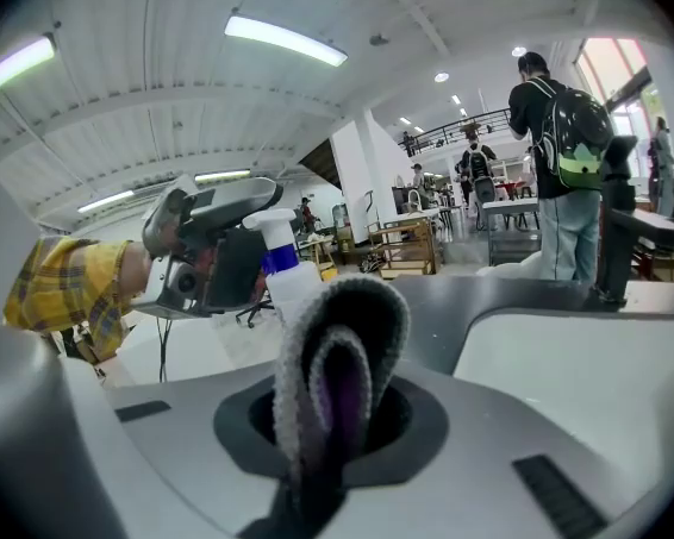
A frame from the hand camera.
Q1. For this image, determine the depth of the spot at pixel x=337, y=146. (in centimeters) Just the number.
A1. 311

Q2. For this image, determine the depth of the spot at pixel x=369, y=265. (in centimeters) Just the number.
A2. 274

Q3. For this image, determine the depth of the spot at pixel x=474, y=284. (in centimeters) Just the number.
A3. 27

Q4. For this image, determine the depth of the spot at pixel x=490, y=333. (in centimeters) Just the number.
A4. 16

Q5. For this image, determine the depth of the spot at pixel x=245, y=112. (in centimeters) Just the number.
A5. 197

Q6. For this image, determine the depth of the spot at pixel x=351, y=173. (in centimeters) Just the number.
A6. 333

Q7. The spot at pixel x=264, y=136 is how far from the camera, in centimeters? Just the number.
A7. 280

